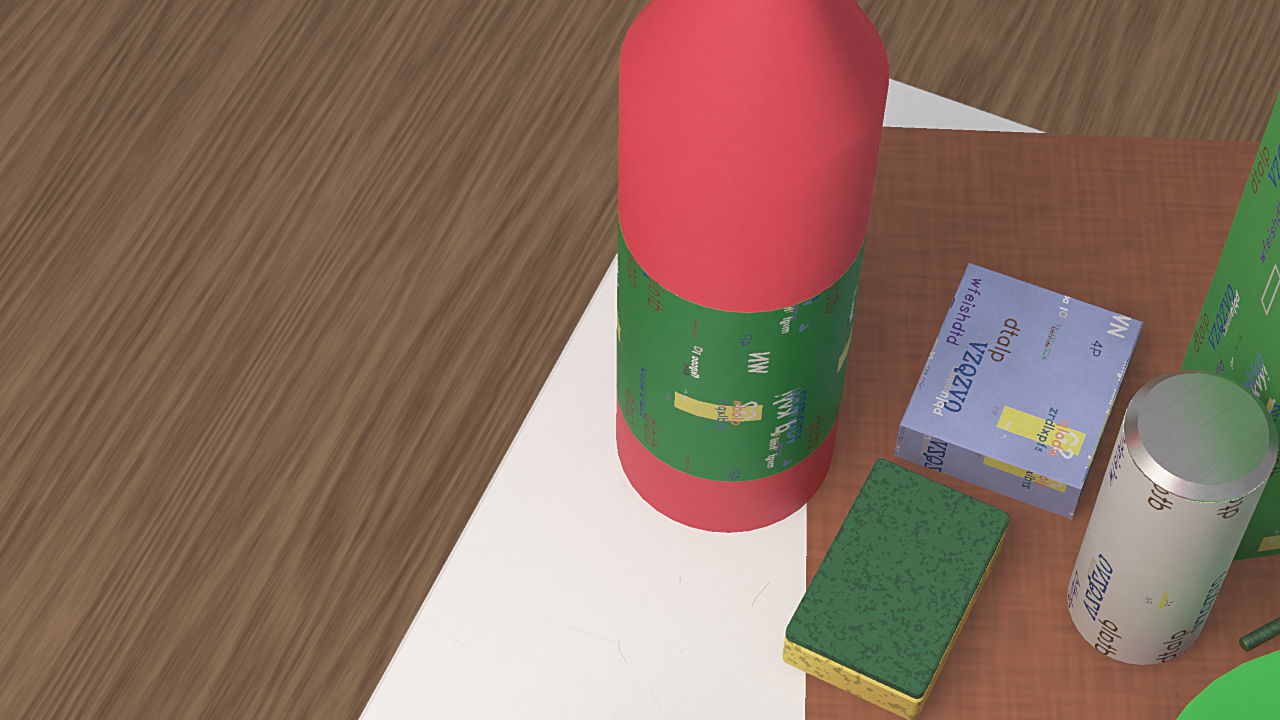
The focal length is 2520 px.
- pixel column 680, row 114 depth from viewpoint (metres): 0.79
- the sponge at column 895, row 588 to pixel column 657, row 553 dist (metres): 0.10
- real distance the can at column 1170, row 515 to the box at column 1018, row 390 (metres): 0.14
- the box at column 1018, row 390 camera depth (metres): 1.00
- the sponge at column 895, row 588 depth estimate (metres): 0.95
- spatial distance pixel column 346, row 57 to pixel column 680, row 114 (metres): 1.36
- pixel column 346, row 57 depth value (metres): 2.12
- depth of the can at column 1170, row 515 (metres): 0.86
